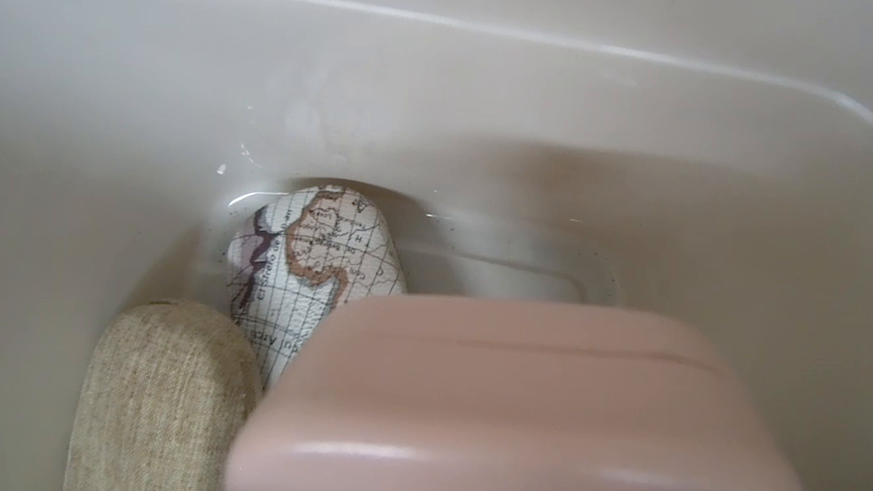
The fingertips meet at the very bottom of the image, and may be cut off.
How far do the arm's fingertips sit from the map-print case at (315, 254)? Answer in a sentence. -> That's about 9.0 centimetres.
